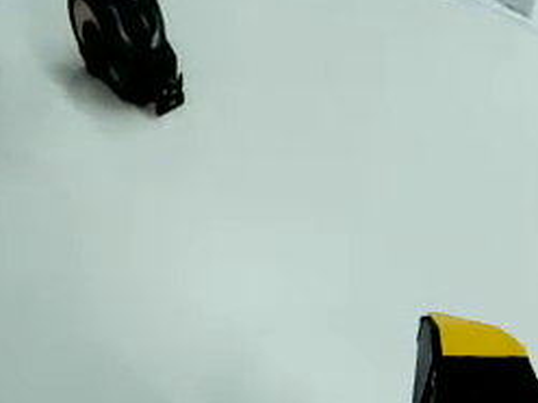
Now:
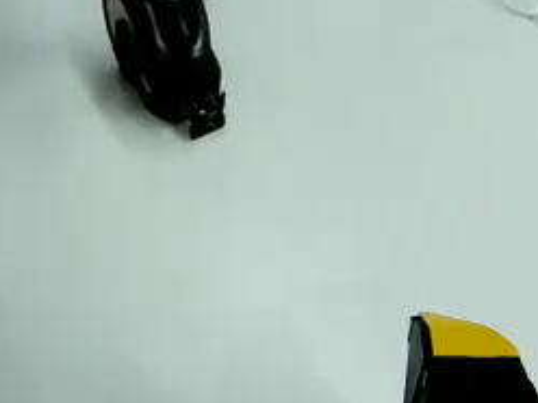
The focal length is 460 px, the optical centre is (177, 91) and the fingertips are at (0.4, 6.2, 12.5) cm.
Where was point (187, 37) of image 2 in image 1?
[147, 30]
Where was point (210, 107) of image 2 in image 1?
[171, 87]
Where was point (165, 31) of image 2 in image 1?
[129, 26]
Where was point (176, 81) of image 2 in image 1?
[140, 69]
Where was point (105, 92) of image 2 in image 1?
[75, 86]
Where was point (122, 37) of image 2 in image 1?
[89, 36]
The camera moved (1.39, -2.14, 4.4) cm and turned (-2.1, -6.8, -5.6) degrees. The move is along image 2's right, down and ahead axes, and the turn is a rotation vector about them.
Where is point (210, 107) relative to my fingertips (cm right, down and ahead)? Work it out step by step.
Same point in image 1: (171, 87)
Lens distortion: small
Without the rotation = (171, 87) rotated by (2.1, 6.8, 5.6) degrees = (227, 72)
Shift in y = 72 − 107 = -35 px
Pixels from centre = 72 − 91 = -19 px
Depth = (focal length × move down − pixels from centre × move ahead) / shift = (460 × (-2.14) − (-19) × 4.4) / (-35) = (-984.4 − (-83.6)) / (-35) = -900.8 / (-35) = 25.7 cm
Right of the camera = (x − centre x) × depth / focal length = (210 − 177) × 25.7 / 460 = 1.8 cm
Down from the camera = (y − centre y) × depth / focal length = (107 − 91) × 25.7 / 460 = 0.9 cm
Offset = (right, down, depth) − fingertips = (1.8, 0.9, 25.7) − (0.4, 6.2, 12.5) = (1.4, -5.3, 13.2) cm
Between the fingers? no
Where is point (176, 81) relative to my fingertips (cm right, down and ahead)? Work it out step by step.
Same point in image 1: (140, 69)
Lens distortion: small
Without the rotation = (140, 69) rotated by (2.1, 6.8, 5.6) degrees = (198, 51)
Shift in y = 51 − 81 = -30 px
Pixels from centre = 51 − 91 = -40 px
Depth = (focal length × move down − pixels from centre × move ahead) / shift = (460 × (-2.14) − (-40) × 4.4) / (-30) = (-984.4 − (-176)) / (-30) = -808.4 / (-30) = 26.9 cm
Right of the camera = (x − centre x) × depth / focal length = (176 − 177) × 26.9 / 460 = -0.1 cm
Down from the camera = (y − centre y) × depth / focal length = (81 − 91) × 26.9 / 460 = -0.6 cm
Offset = (right, down, depth) − fingertips = (-0.1, -0.6, 26.9) − (0.4, 6.2, 12.5) = (-0.5, -6.8, 14.4) cm
Between the fingers? no
